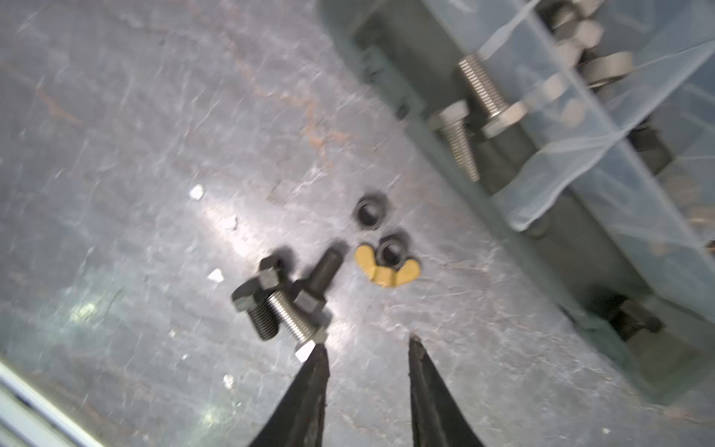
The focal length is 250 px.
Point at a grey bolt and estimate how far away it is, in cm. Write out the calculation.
Pixel: (249, 297)
Edges: (241, 284), (270, 338)
Size in the image = √((270 − 241)² + (338 − 284)²) = 61 px
Actual size ≈ 4.3 cm
Distance from the camera = focal length × actual size ÷ size in the image = 250 × 4.3 ÷ 61 = 17.6 cm
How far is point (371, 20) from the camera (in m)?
0.165
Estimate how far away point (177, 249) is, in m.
0.188
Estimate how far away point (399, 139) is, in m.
0.177
